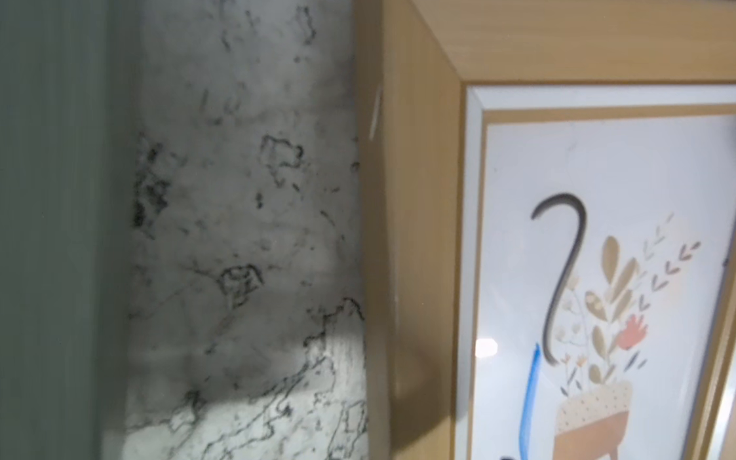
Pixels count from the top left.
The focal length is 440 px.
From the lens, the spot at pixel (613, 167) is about 4.1 inches away.
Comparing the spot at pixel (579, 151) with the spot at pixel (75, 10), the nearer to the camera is the spot at pixel (75, 10).
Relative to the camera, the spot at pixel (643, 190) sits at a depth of 4.3 inches.
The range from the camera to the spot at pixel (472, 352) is 4.0 inches.
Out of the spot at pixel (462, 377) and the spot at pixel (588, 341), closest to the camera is the spot at pixel (462, 377).
